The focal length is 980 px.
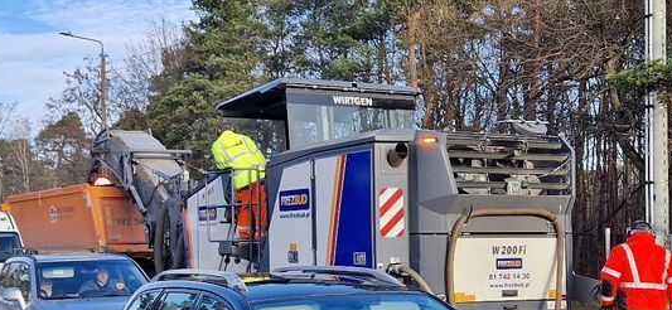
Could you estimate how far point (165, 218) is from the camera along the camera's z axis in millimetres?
17015

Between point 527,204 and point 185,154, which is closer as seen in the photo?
point 527,204

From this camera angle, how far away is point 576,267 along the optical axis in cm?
2695

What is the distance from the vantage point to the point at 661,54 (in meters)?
16.5

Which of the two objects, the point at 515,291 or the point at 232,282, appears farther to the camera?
the point at 515,291

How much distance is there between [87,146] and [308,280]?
147 feet

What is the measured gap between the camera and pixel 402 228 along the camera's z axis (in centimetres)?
994

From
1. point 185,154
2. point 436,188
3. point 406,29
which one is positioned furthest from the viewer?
point 406,29

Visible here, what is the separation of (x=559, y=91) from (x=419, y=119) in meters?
10.5

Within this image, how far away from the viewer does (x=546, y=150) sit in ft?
34.2

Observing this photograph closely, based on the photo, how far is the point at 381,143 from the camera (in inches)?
392

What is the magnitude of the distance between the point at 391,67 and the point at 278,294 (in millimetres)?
24837

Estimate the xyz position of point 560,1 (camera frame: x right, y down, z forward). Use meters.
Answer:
(4.68, -3.20, 21.45)

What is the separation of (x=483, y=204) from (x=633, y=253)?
4.79 feet

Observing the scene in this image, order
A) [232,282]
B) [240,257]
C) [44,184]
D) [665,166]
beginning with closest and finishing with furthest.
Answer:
1. [232,282]
2. [240,257]
3. [665,166]
4. [44,184]

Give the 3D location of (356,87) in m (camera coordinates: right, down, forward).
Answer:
(0.26, -0.93, 13.76)

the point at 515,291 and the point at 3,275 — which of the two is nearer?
the point at 515,291

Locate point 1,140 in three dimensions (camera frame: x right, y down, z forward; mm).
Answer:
(-20839, -944, 59690)

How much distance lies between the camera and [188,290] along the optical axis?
20.0ft

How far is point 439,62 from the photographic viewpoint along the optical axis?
25628 millimetres

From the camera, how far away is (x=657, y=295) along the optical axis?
9.25 m

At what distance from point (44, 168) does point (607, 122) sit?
146 feet

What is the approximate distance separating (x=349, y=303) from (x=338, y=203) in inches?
194
